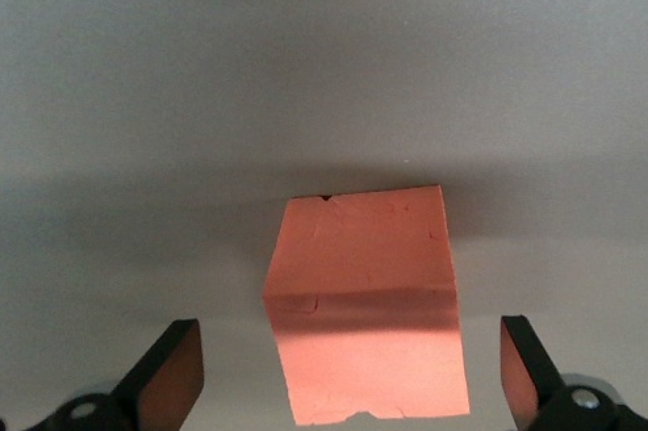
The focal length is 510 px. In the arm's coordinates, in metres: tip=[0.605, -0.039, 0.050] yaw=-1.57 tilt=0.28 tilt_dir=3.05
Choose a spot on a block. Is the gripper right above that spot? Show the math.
Block: pixel (368, 339)
Spot straight below the gripper: (352, 327)
Error right in the image ≈ 0.005 m
Error up in the image ≈ 0.001 m
Image right, in the arm's axes = (cos(yaw), sin(yaw)) = (cos(-1.57), sin(-1.57)) = (0.001, -1.000)
Image up, in the arm's axes = (-sin(yaw), cos(yaw)) = (1.000, 0.001)
Move = error right · image right + error up · image up = 0.005 · (0.001, -1.000) + 0.001 · (1.000, 0.001) = (0.001, -0.005) m
Goal = tip + move = (0.605, -0.039) + (0.001, -0.005) = (0.606, -0.044) m
Length of the move = √(0.001² + (-0.005)²) = 0.005 m
Lined up (within 0.02 m)? 0.005 < 0.02, so yes
